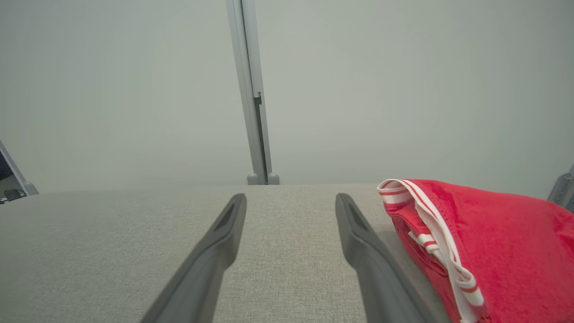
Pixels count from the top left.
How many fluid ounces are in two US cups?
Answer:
Two US cups are 16 US fluid ounces.
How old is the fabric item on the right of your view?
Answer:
Can't tell from the photo.
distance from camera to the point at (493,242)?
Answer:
The camera is separated from the point at (493,242) by 7.3 in.
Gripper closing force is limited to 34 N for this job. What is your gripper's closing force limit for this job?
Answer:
34 N
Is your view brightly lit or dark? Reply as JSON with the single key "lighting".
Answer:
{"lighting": "brightly lit"}
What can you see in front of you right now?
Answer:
Two dark gripper fingers point over a grey surface, with a bundled red cloth with white striped edging on the right and a pale wall with a metal upright behind.
